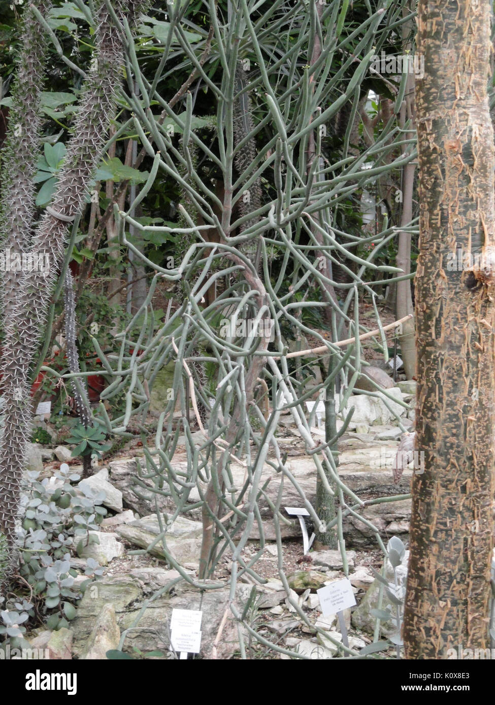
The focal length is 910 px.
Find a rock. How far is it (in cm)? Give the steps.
Location: (158, 613)
Endpoints: (77, 611), (298, 622)
Span in the image = sqrt((298 - 77)^2 + (622 - 611)^2) = 221 px
True span: about 61.2 cm
Distance from the camera = focal length * true span / span in the image = 910 * 61.2 / 221 = 252.0 cm
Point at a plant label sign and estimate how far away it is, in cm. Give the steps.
Location: (186, 631)
Endpoints: (186, 610), (186, 658)
Span in the image = 658 - 610 = 48 px
True span: about 11.6 cm
Distance from the camera = focal length * true span / span in the image = 910 * 11.6 / 48 = 219.9 cm
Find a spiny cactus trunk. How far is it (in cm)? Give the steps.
Location: (245, 161)
Endpoints: (238, 63), (257, 269)
Span in the image = sqrt((257 - 238)^2 + (269 - 63)^2) = 207 px
True span: about 86.7 cm
Distance from the camera = focal length * true span / span in the image = 910 * 86.7 / 207 = 381.1 cm
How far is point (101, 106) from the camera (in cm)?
247.3
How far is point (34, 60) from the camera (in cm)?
256.9
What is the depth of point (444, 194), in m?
1.74
